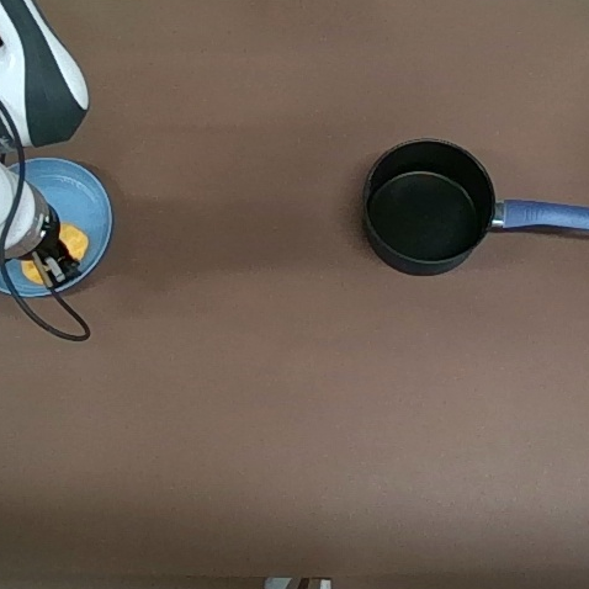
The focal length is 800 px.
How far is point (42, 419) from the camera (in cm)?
102.7
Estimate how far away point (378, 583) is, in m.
0.96
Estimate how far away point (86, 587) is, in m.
0.96
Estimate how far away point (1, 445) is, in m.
1.02
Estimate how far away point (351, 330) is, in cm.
106.6
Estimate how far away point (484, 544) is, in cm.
98.1
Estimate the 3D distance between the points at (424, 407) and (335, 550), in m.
0.21
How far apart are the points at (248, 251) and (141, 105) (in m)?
0.28
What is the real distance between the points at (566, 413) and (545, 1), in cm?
61.8
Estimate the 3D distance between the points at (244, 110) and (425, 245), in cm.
32.7
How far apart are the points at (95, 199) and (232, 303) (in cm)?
24.2
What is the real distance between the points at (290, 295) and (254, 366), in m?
0.11
